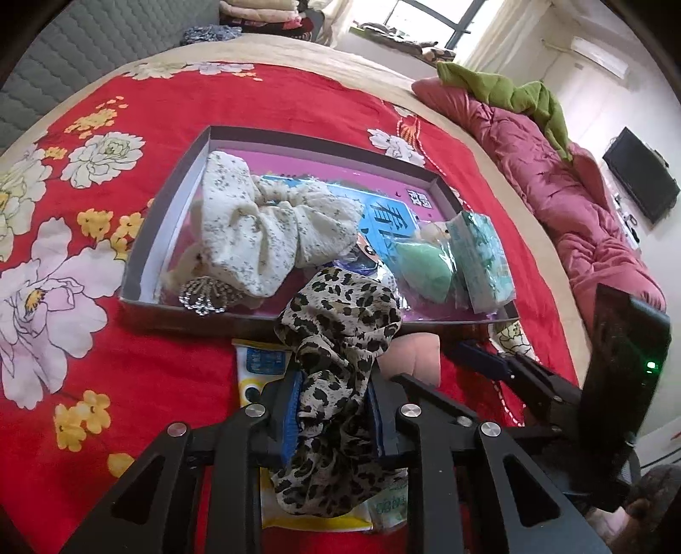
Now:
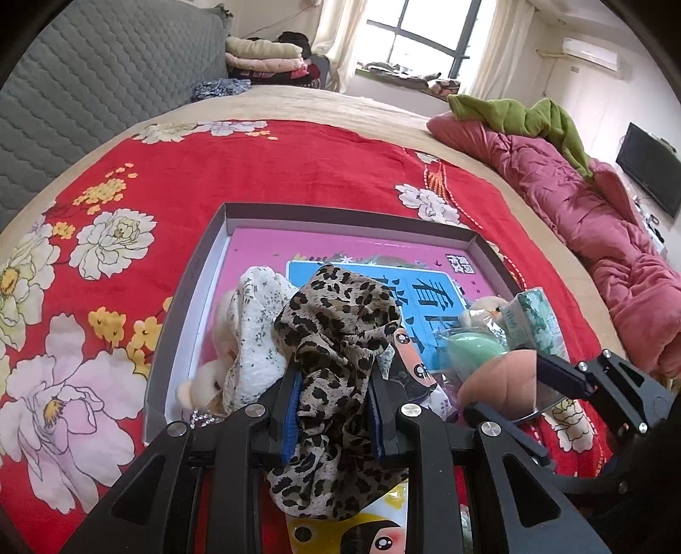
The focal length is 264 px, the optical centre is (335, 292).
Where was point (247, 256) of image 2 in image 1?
hidden
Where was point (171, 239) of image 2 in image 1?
[156, 155]
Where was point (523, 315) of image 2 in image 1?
[466, 229]
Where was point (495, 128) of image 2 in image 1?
[479, 98]
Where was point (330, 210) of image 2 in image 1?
[302, 137]
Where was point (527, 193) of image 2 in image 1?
[501, 161]
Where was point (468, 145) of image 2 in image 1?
[450, 109]
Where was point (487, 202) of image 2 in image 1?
[457, 157]
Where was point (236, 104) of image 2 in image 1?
[224, 48]
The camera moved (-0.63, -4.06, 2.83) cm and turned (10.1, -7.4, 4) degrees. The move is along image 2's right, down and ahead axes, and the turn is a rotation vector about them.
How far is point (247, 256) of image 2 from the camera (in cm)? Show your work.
Match in image 1: hidden, so can't triangulate
Depth by eye ~ 22.7 cm
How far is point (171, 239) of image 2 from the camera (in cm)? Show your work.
Match in image 1: (156, 155)
Lens distortion: too large to triangulate
Depth by eye ~ 21.3 cm
